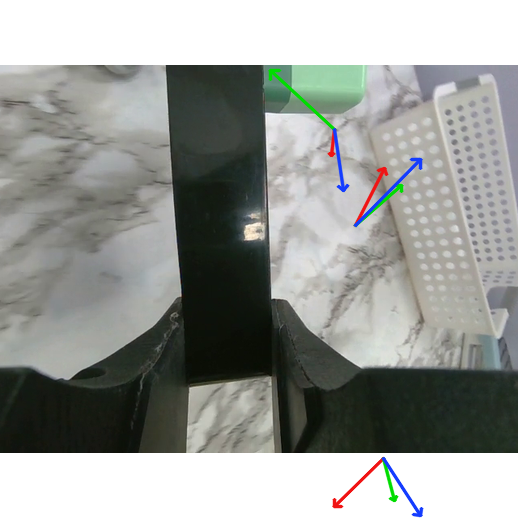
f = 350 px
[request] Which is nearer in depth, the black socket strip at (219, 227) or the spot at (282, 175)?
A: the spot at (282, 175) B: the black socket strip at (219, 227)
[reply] B: the black socket strip at (219, 227)
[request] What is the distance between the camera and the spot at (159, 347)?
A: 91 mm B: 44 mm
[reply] A: 91 mm
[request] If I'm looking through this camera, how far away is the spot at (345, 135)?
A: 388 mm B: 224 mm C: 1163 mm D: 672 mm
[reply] A: 388 mm
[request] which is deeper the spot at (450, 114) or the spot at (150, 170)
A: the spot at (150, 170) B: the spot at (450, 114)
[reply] B: the spot at (450, 114)
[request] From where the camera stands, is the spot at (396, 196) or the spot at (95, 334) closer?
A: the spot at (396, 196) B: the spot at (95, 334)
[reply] B: the spot at (95, 334)
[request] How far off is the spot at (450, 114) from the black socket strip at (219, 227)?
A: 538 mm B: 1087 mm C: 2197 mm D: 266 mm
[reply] A: 538 mm
